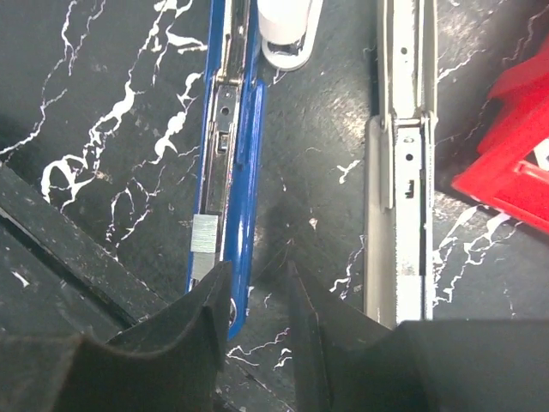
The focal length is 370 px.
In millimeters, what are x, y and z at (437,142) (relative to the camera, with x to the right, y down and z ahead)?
(87, -34, 202)

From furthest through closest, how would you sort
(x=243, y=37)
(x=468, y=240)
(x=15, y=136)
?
(x=15, y=136) > (x=468, y=240) > (x=243, y=37)

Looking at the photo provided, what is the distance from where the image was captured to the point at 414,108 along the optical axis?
183 mm

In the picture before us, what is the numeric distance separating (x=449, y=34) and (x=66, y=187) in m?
0.23

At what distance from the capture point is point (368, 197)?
202mm

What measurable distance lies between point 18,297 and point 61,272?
3.4 cm

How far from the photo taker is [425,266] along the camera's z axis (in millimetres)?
183

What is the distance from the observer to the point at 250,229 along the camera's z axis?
0.20 metres

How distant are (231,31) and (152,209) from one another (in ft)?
0.36

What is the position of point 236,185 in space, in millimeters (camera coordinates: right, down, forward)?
(-20, -10, 188)

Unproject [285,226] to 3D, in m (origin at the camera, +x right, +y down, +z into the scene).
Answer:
(0.006, 0.012, 0.214)

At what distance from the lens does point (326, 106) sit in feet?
0.67

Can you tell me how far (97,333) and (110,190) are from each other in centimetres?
9.5

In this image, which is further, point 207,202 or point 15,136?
point 15,136

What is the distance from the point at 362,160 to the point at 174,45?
0.12 m

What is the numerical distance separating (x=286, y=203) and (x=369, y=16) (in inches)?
4.31

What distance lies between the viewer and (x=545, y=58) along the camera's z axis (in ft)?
0.49

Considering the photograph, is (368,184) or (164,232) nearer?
(368,184)

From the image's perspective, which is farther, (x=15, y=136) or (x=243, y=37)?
(x=15, y=136)

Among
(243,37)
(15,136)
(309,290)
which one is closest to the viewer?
(309,290)

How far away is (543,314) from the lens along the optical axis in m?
0.20

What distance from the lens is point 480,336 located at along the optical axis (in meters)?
0.03

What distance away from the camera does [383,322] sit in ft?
0.66
